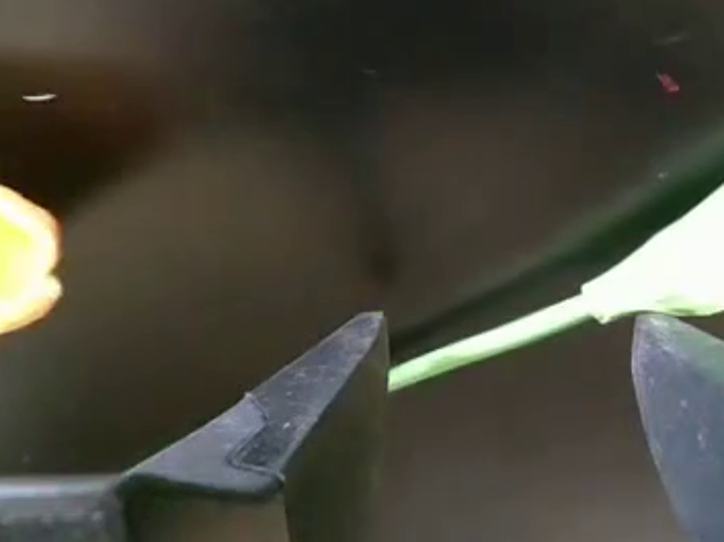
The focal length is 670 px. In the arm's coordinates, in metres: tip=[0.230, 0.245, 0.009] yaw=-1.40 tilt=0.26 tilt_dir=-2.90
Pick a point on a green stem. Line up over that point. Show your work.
Green stem: pixel (491, 343)
Where the gripper would land: (518, 281)
Offset right in the image: about -0.005 m
Offset up in the image: about -0.015 m
Image right, in the arm's axes = (cos(yaw), sin(yaw)) = (cos(-1.40), sin(-1.40)) = (0.170, -0.985)
Image up, in the arm's axes = (-sin(yaw), cos(yaw)) = (0.985, 0.170)
Move = offset right * image right + offset up * image up = -0.005 * (0.170, -0.985) + (-0.015) * (0.985, 0.170) = (-0.016, 0.002) m
New position = tip + move = (0.230, 0.245) + (-0.016, 0.002) = (0.214, 0.247) m
Distance to move = sqrt((-0.016)^2 + 0.002^2) = 0.016 m
Lined up already (within 0.02 m)? 0.016 < 0.02, so yes
